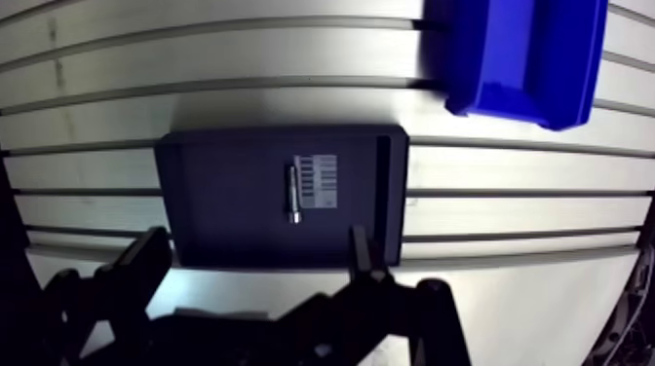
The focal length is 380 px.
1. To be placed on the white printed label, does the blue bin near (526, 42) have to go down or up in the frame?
down
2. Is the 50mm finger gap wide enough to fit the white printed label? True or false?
true
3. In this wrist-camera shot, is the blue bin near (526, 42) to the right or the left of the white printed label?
right
